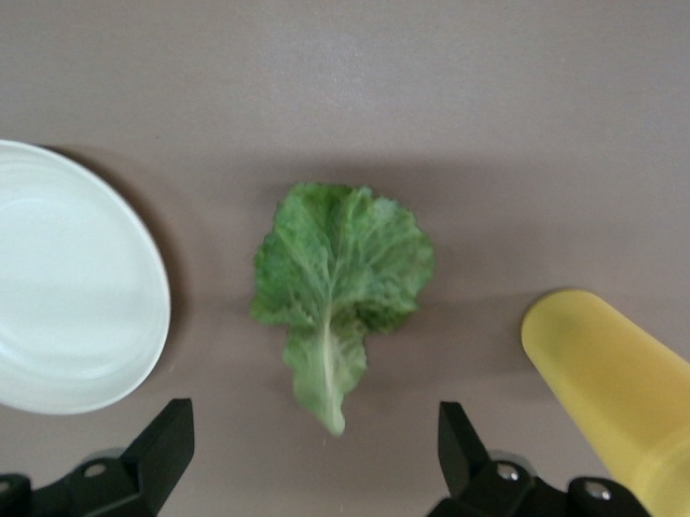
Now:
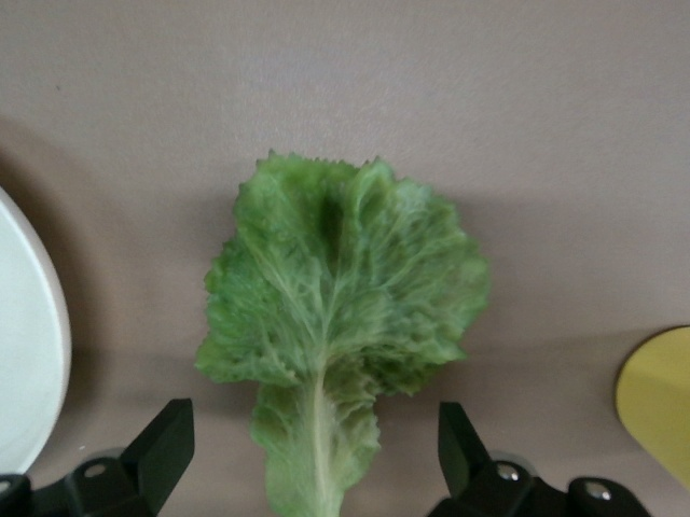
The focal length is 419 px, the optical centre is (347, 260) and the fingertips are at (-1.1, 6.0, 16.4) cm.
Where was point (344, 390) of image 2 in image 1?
[343, 329]
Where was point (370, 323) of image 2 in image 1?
[358, 288]
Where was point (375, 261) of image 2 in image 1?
[362, 248]
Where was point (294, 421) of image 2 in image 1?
[312, 349]
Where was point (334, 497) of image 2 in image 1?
[337, 396]
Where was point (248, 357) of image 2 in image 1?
[282, 308]
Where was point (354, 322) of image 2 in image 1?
[348, 287]
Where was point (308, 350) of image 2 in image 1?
[320, 304]
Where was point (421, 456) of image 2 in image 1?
[393, 373]
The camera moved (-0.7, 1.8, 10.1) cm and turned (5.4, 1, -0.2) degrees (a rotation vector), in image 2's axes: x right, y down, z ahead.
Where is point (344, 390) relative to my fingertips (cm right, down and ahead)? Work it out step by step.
Match in image 1: (343, 329)
Lens distortion: small
With the camera's turn undone = (343, 329) rotated by (-5.4, -1, 0.2) degrees = (335, 370)
Disparity in y = 370 - 390 = -20 px
Pixels from centre = 370 - 260 = 110 px
Depth = (focal length * move down - pixels from centre * move ahead) / disparity = (419 * 1.8 - 110 * 10.1) / (-20) = (754.2 - 1111) / (-20) = -356.8 / (-20) = 17.8 cm
Right of the camera = (x - centre x) * depth / focal length = (344 - 347) * 17.8 / 419 = -0.1 cm
Down from the camera = (y - centre y) * depth / focal length = (390 - 260) * 17.8 / 419 = 5.5 cm
From the fingertips = (right, down, depth) - fingertips = (-0.1, 5.5, 17.8) - (-1.1, 6.0, 16.4) = (1.0, -0.5, 1.4) cm
Between the fingers? maybe
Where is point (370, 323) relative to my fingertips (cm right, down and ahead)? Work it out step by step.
Match in image 1: (358, 288)
Lens distortion: small
With the camera's turn undone = (358, 288) rotated by (-5.4, -1, 0.2) degrees = (351, 328)
Disparity in x = 351 - 370 = -19 px
Pixels from centre = 351 - 347 = 4 px
Depth = (focal length * move right - pixels from centre * move ahead) / disparity = (419 * (-0.7) - 4 * 10.1) / (-19) = (-293.3 - 40.4) / (-19) = -333.7 / (-19) = 17.6 cm
Right of the camera = (x - centre x) * depth / focal length = (370 - 347) * 17.6 / 419 = 1.0 cm
Down from the camera = (y - centre y) * depth / focal length = (323 - 260) * 17.6 / 419 = 2.6 cm
From the fingertips = (right, down, depth) - fingertips = (1.0, 2.6, 17.6) - (-1.1, 6.0, 16.4) = (2.1, -3.4, 1.2) cm
Between the fingers? no
